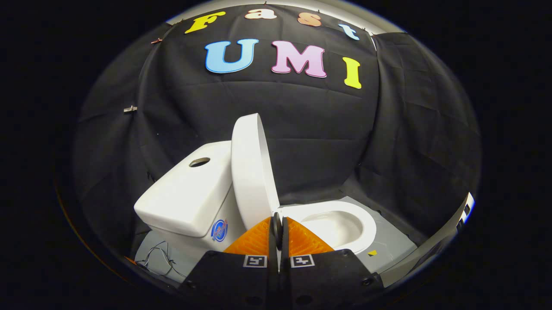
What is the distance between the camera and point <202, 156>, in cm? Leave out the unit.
29.6
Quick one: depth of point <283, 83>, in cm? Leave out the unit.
69.3
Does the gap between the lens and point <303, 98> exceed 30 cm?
Yes
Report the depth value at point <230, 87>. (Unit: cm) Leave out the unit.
64.2
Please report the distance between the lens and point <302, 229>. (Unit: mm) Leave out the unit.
112
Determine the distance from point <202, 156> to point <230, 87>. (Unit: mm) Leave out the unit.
574
